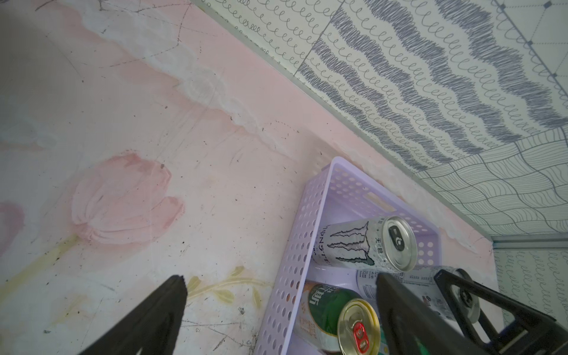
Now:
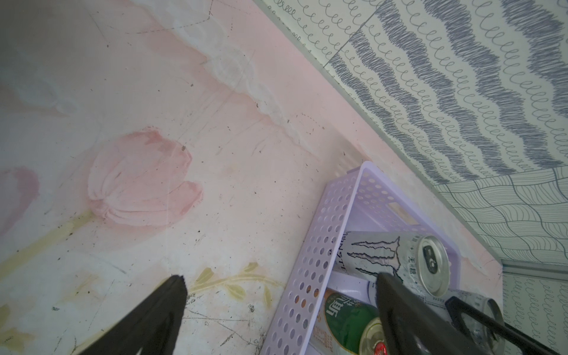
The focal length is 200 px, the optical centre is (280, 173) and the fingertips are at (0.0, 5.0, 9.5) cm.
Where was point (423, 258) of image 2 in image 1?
[389, 238]
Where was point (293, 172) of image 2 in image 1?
[272, 176]
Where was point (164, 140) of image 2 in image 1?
[143, 161]
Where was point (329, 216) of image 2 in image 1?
[307, 213]
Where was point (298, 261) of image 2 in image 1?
[284, 259]
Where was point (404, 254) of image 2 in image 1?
[372, 237]
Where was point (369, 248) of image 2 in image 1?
[344, 237]
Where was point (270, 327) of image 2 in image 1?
[262, 326]
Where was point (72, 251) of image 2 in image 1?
[59, 274]
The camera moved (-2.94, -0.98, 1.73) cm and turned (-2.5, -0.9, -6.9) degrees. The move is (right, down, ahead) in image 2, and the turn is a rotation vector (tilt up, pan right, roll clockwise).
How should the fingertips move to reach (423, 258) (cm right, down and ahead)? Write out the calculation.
Same point in image 1: (389, 238)
Lens distortion: small
Corrected for the turn = (389, 238) rotated by (2.5, 0.9, 6.9) degrees = (383, 242)
Parallax in x = 383 − 423 = -40 px
Pixels from centre = 383 − 280 = 103 px
Depth = (focal length × move right − pixels from centre × move ahead) / parallax = (200 × (-2.94) − 103 × 1.73) / (-40) = (-588 − 178.19) / (-40) = -766.19 / (-40) = 19.2 cm
Right of the camera ≈ 13.8 cm
Down from the camera ≈ 7.7 cm
Offset = (right, down, depth) − fingertips = (13.8, 7.7, 19.2) − (0.0, 5.0, 9.5) = (13.8, 2.7, 9.7) cm
Between the fingers? no
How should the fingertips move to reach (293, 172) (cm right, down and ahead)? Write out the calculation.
Same point in image 1: (272, 176)
Lens distortion: small
Corrected for the turn = (272, 176) rotated by (2.5, 0.9, 6.9) degrees = (275, 166)
Parallax in x = 275 − 293 = -18 px
Pixels from centre = 275 − 280 = -5 px
Depth = (focal length × move right − pixels from centre × move ahead) / parallax = (200 × (-2.94) − (-5) × 1.73) / (-18) = (-588 − (-8.65)) / (-18) = -579.35 / (-18) = 32.2 cm
Right of the camera ≈ 2.1 cm
Down from the camera ≈ 0.0 cm
Offset = (right, down, depth) − fingertips = (2.1, 0.0, 32.2) − (0.0, 5.0, 9.5) = (2.1, -5.0, 22.7) cm
Between the fingers? no
